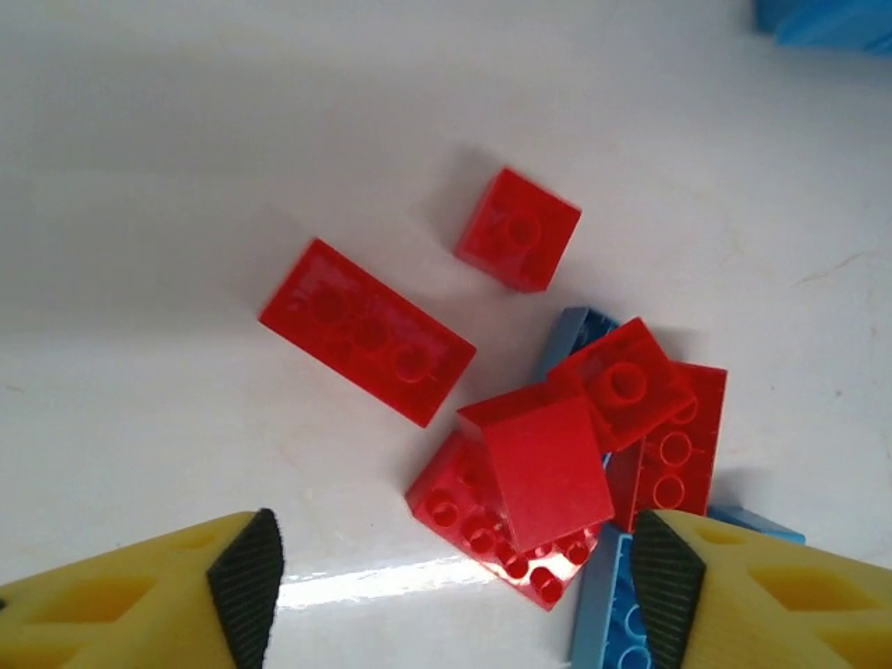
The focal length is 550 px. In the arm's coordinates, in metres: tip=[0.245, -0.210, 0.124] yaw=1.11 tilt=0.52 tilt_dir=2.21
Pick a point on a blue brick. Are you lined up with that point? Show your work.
Blue brick: at (580, 326)
Spot straight below the gripper: (380, 434)
Offset right in the image ≈ 0.067 m
Offset up in the image ≈ 0.038 m
Image right, in the arm's axes = (cos(yaw), sin(yaw)) = (cos(1.11), sin(1.11)) = (0.445, 0.896)
Image up, in the arm's axes = (-sin(yaw), cos(yaw)) = (-0.896, 0.445)
Move = offset right × image right + offset up × image up = 0.067 × (0.445, 0.896) + 0.038 × (-0.896, 0.445) = (-0.004, 0.077) m
New position = tip + move = (0.245, -0.210) + (-0.004, 0.077) = (0.241, -0.133) m
Length of the move = √((-0.004)² + 0.077²) = 0.077 m
Lined up (within 0.02 m)? 0.077 ≥ 0.02, so no
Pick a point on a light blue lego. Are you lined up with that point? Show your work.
Light blue lego: at (608, 633)
Spot straight below the gripper: (380, 434)
Offset right in the image ≈ 0.081 m
Offset up in the image ≈ -0.075 m
Image right, in the arm's axes = (cos(yaw), sin(yaw)) = (cos(1.11), sin(1.11)) = (0.445, 0.896)
Image up, in the arm's axes = (-sin(yaw), cos(yaw)) = (-0.896, 0.445)
Move = offset right × image right + offset up × image up = 0.081 × (0.445, 0.896) + (-0.075) × (-0.896, 0.445) = (0.103, 0.039) m
New position = tip + move = (0.245, -0.210) + (0.103, 0.039) = (0.348, -0.171) m
Length of the move = √(0.103² + 0.039²) = 0.110 m
Lined up (within 0.02 m)? 0.110 ≥ 0.02, so no
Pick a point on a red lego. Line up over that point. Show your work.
Red lego: at (332, 310)
Spot straight below the gripper: (380, 434)
Offset right in the image ≈ -0.017 m
Offset up in the image ≈ 0.043 m
Image right, in the arm's axes = (cos(yaw), sin(yaw)) = (cos(1.11), sin(1.11)) = (0.445, 0.896)
Image up, in the arm's axes = (-sin(yaw), cos(yaw)) = (-0.896, 0.445)
Move = offset right × image right + offset up × image up = -0.017 × (0.445, 0.896) + 0.043 × (-0.896, 0.445) = (-0.046, 0.004) m
New position = tip + move = (0.245, -0.210) + (-0.046, 0.004) = (0.199, -0.206) m
Length of the move = √((-0.046)² + 0.004²) = 0.046 m
Lined up to begin with (within 0.02 m)? 0.046 ≥ 0.02, so no
